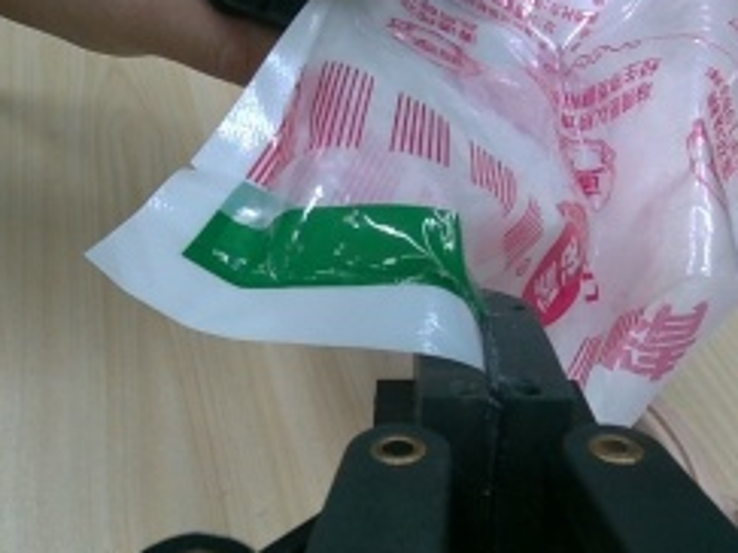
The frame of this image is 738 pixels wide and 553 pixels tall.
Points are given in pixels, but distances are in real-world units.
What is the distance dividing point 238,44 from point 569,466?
149 mm

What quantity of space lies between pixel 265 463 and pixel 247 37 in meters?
0.141

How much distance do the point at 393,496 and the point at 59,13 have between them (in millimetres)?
180

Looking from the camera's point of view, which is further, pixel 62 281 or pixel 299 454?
pixel 62 281

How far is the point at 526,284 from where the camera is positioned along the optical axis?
134 mm

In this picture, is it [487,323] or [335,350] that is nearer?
[487,323]

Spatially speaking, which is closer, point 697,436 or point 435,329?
point 435,329

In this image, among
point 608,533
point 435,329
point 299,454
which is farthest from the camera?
point 299,454

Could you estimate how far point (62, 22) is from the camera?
19.3 centimetres

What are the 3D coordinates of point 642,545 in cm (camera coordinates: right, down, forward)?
(2.5, 2.5, 5.8)

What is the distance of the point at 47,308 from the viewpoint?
0.870ft

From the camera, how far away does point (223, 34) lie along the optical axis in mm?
181

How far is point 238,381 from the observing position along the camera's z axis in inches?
10.05

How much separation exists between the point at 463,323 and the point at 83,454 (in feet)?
0.593

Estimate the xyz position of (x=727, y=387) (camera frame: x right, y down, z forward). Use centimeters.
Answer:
(16.0, 5.0, 28.3)

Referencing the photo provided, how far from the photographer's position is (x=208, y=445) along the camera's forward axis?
23.7cm

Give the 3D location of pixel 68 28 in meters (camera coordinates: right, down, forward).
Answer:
(-0.085, -0.070, 0.195)

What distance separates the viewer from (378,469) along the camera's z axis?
0.233ft

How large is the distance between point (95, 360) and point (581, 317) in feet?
0.621

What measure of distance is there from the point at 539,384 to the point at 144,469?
183 mm

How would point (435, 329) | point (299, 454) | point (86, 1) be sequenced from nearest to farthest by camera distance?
point (435, 329), point (86, 1), point (299, 454)

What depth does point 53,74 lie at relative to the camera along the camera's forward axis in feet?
1.178

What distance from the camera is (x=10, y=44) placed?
0.371 metres
